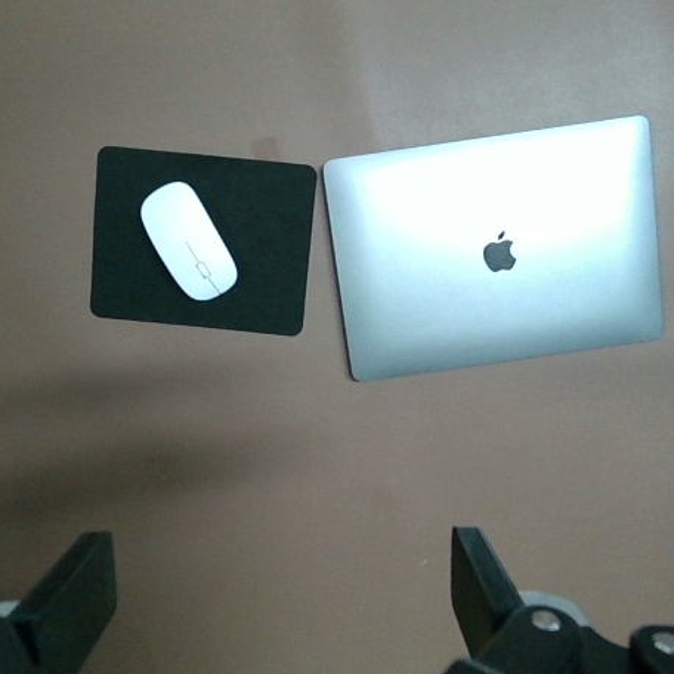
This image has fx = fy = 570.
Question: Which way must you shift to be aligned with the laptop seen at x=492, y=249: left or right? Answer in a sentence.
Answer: In this image, the laptop seen at x=492, y=249 sits on the gripper's right.

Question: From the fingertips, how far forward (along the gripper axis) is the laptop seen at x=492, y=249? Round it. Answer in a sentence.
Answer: The along-axis distance from the fingertips to the laptop seen at x=492, y=249 works out to 15 in.

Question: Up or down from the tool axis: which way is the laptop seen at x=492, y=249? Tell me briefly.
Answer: Shift up.

